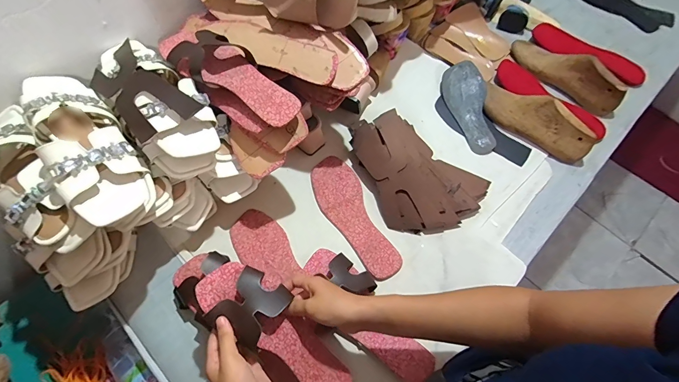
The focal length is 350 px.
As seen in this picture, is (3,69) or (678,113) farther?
(678,113)

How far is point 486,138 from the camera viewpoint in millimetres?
668

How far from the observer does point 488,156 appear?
0.661m

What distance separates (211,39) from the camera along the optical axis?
515 mm

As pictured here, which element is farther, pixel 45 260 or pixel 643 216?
pixel 643 216

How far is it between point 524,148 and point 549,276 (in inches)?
34.95

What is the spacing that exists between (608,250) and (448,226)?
1.220 meters

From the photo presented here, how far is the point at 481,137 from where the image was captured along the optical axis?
66.9 cm

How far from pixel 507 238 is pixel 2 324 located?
970 mm

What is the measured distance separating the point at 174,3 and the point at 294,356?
0.582m

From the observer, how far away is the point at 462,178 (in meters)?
0.629

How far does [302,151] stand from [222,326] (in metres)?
0.363

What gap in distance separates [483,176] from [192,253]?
53.3 centimetres

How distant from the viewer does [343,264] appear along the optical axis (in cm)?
54.7

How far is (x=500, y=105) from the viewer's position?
685 mm

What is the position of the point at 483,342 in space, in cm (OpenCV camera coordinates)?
(16.1, 17.0, 38.7)

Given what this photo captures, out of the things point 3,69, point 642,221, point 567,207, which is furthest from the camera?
point 642,221

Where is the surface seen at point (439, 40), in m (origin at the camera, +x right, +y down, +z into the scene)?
(0.229, -0.344, 0.792)

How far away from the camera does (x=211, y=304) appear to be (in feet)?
1.405

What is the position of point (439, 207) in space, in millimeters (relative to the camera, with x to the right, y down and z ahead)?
(170, 27, 587)

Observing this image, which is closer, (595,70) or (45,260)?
(45,260)

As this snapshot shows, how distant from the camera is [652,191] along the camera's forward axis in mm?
1521

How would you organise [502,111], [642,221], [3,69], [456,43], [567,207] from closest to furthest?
1. [3,69]
2. [567,207]
3. [502,111]
4. [456,43]
5. [642,221]
